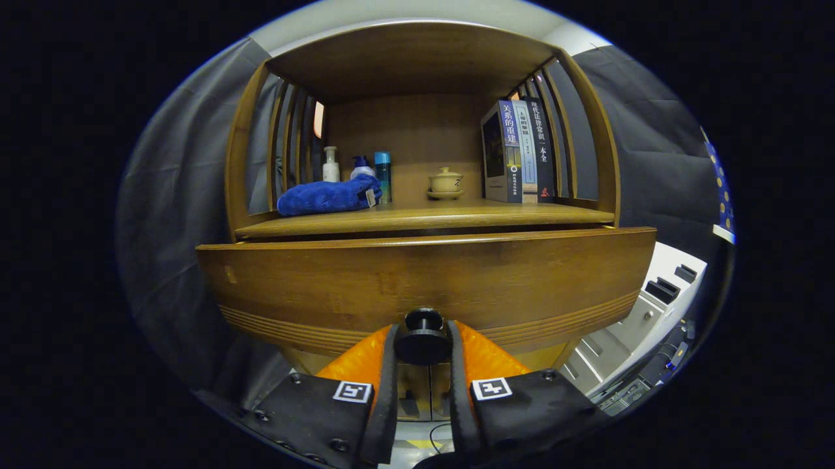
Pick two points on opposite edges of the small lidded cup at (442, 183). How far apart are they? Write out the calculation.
Real size ~ 7.5 cm
Edge pixels: (429, 184), (461, 182)
Size in the image = sqrt((461 - 429)**2 + (184 - 182)**2) = 32 px
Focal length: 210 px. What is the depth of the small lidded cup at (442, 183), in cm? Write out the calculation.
Distance from the camera = focal length * real size / size in the image = 210 * 7.5 / 32 = 49.2 cm
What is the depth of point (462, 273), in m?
0.163
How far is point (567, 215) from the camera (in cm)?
22.1
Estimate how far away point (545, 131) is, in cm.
33.2
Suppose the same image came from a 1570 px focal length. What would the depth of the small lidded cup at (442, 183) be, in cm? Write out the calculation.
Distance from the camera = focal length * real size / size in the image = 1570 * 7.5 / 32 = 368.0 cm
